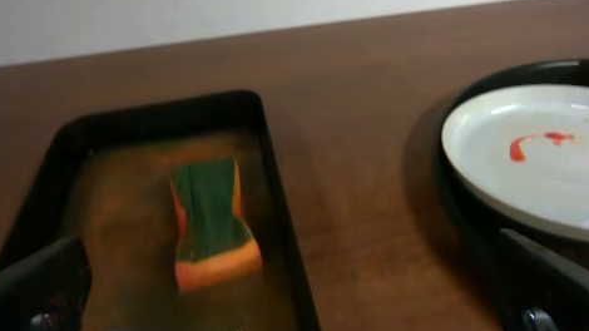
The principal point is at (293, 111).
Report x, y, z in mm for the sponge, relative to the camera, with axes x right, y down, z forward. [-48, 88, 263]
